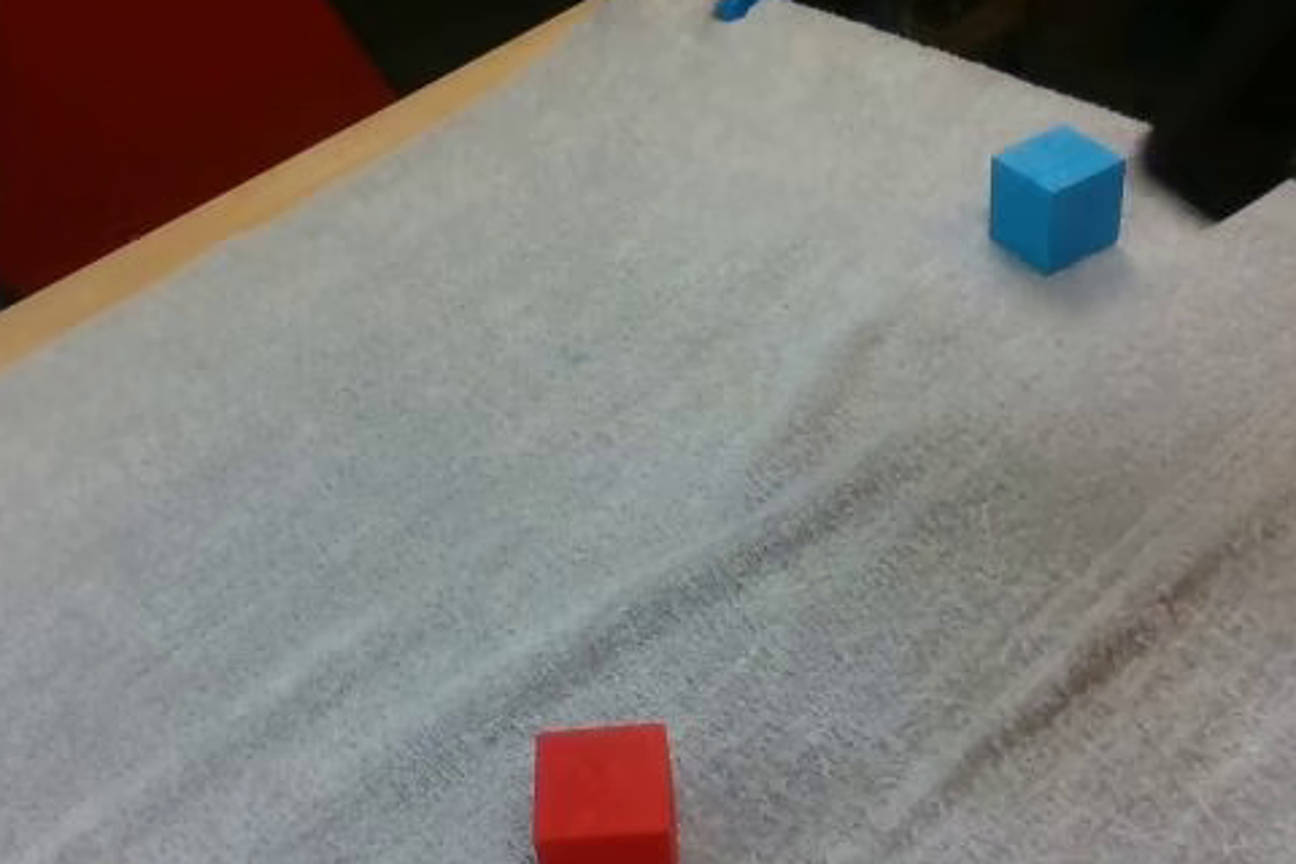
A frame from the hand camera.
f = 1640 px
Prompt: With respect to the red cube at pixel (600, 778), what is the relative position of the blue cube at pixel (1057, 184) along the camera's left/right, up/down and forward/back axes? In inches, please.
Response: Right: 6.9 in / up: 8.5 in / forward: 7.7 in.

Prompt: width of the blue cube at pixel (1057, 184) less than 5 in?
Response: Yes.

